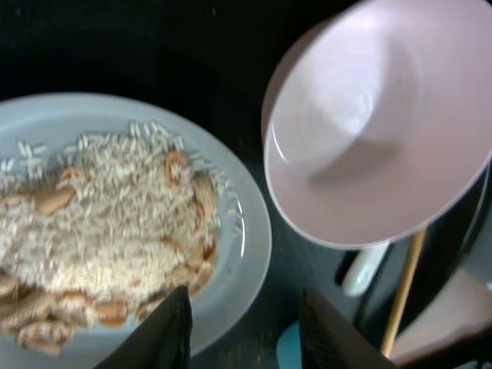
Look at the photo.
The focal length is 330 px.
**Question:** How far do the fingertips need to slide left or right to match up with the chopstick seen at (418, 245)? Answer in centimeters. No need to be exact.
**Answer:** right: 12 cm

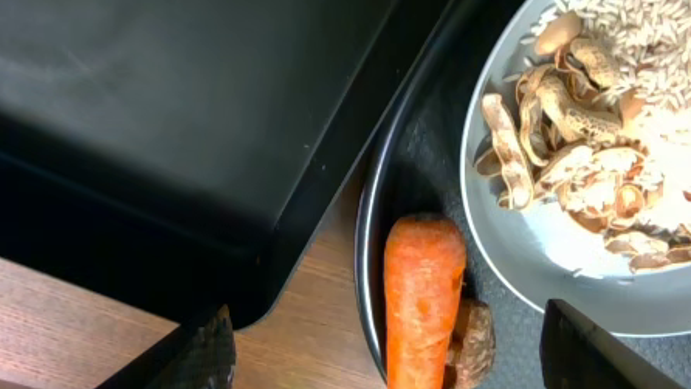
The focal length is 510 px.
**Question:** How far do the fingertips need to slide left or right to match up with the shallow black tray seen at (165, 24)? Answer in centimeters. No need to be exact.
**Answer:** left: 8 cm

